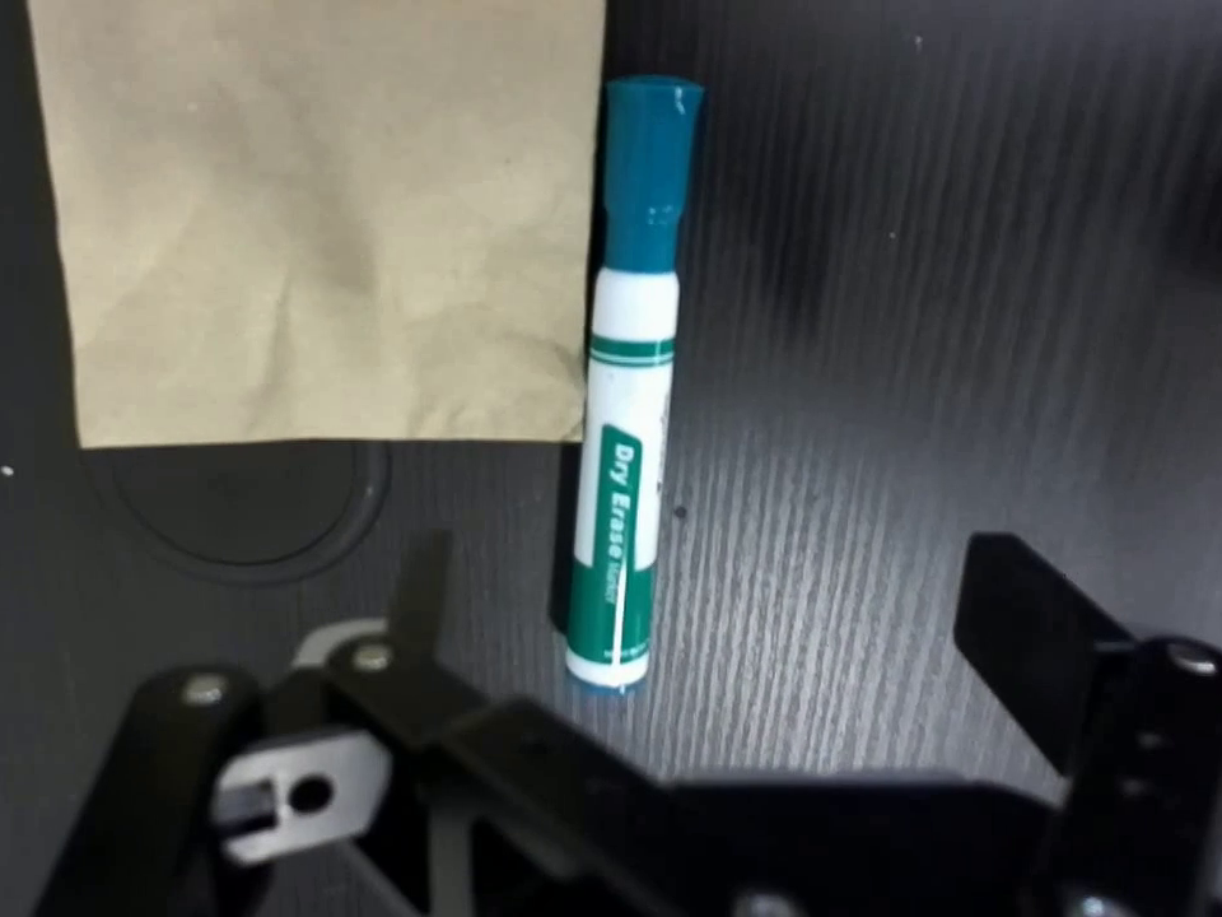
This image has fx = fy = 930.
**Question:** How long is the marker at pixel (626, 382) at its longest point?
(A) 21.0 cm
(B) 13.1 cm
(C) 8.2 cm
(D) 33.8 cm
**Answer:** B

**Question:** Depth to the marker at pixel (626, 382), please.
(A) 1.9 cm
(B) 8.7 cm
(C) 18.9 cm
(D) 4.0 cm
**Answer:** C

**Question:** Can you tell how far the brown paper sheet at pixel (331, 231) is from the camera?
(A) 19.3 cm
(B) 11.2 cm
(C) 6.5 cm
(D) 3.7 cm
**Answer:** A

**Question:** The marker at pixel (626, 382) width in centimeters?
**Answer:** 1.8 cm

**Question:** What is the depth value of the black table at pixel (856, 485)?
(A) 12.9 cm
(B) 37.4 cm
(C) 22.0 cm
(D) 7.6 cm
**Answer:** C

